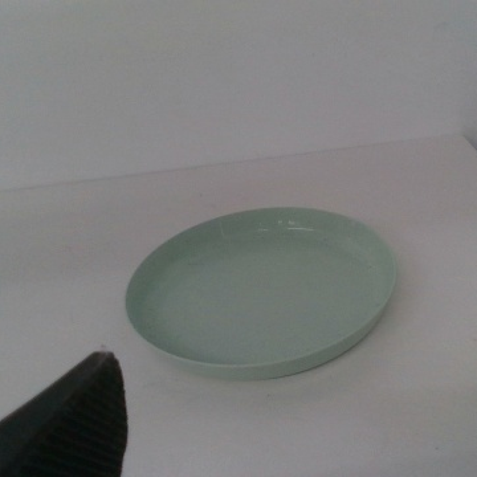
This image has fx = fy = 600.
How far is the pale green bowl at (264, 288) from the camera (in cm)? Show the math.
Actual size ≈ 18.0 cm
Edge pixels: (126, 293), (391, 293)
Size in pixels = 391 − 126 = 265 px
Depth = focal length × actual size ÷ size in pixels = 600 × 18.0 ÷ 265 = 40.8 cm
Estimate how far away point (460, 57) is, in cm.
59.6
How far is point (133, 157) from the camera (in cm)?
63.6
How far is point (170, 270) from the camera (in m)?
0.456
